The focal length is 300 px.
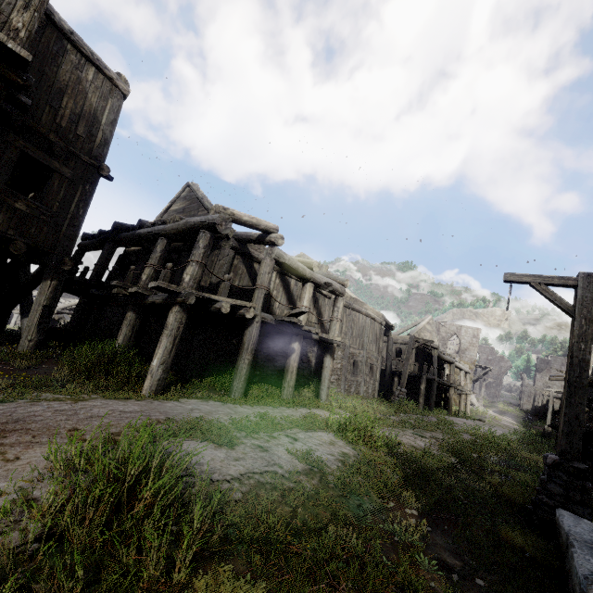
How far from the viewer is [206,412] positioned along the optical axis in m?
5.96

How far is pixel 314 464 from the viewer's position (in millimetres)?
4746

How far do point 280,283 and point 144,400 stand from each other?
8.20 m

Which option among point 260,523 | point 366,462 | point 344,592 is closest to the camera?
point 344,592

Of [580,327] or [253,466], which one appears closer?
[253,466]

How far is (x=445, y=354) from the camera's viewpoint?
26.5 m

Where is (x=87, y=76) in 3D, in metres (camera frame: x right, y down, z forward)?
(-5.75, -6.06, 8.16)

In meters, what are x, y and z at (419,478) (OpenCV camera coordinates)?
(2.33, 3.46, 5.63)

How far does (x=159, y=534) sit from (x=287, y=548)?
1245 mm

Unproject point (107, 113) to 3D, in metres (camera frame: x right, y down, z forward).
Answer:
(-5.46, -5.28, 8.55)

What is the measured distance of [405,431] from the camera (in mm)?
9961

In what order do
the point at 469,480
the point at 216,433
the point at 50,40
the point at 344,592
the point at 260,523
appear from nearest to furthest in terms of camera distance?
the point at 344,592, the point at 260,523, the point at 216,433, the point at 469,480, the point at 50,40

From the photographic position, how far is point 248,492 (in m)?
3.49

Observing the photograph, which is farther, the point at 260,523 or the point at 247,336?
the point at 247,336

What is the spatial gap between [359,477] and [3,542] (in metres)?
4.33

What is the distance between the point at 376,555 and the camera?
121 inches

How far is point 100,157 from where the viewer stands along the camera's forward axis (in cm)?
849

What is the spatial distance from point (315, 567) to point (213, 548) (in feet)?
3.25

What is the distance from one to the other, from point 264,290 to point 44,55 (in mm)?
8137

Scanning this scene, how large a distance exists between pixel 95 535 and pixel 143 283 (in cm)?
779

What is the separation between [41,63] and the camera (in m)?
7.39

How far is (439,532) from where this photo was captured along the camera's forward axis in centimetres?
414

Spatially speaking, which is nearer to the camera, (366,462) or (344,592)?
(344,592)
